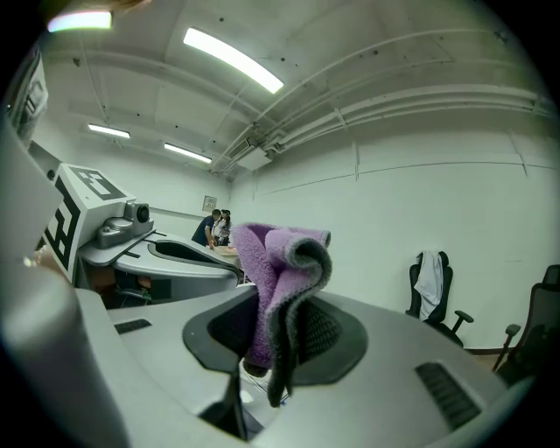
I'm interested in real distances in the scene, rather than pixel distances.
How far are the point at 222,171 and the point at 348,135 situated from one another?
4.04 meters

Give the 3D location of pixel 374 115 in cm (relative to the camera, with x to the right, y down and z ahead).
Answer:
(118.5, -135.8, 119.4)

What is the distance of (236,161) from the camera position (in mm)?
3100

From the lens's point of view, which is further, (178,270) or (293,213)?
(293,213)

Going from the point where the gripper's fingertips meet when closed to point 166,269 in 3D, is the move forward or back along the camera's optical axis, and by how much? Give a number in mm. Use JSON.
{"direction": "back", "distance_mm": 20}

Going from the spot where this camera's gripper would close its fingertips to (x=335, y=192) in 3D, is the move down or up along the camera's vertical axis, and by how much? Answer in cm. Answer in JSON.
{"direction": "up", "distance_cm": 52.2}

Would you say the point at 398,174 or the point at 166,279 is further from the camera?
the point at 398,174

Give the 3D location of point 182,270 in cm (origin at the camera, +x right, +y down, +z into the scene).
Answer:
(-8.3, 4.1, 9.4)

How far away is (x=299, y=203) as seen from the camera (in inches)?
93.97

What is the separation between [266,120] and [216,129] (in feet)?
4.06

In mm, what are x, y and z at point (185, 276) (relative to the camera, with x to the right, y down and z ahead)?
(-80, 46, 93)

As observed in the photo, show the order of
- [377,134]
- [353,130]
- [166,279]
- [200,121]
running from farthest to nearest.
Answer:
1. [200,121]
2. [353,130]
3. [377,134]
4. [166,279]

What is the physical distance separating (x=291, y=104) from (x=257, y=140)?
42.00 inches

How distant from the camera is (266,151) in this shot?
2.65 m

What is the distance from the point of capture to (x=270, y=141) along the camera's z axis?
7.736ft

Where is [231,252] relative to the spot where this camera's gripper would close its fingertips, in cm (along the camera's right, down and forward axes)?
(-94.6, 52.3, 233.7)

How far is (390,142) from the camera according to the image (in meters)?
1.35

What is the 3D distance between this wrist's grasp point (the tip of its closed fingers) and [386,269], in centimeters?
177.2

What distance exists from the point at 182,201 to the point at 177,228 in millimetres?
906

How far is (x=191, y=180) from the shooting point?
12.730 ft

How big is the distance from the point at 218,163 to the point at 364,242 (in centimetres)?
440.0

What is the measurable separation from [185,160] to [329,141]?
13.949ft

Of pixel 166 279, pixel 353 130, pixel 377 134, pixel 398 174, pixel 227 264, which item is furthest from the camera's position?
pixel 353 130

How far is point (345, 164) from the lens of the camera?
1843 mm

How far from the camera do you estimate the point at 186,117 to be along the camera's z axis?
214.6cm

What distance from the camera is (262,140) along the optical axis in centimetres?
259.8
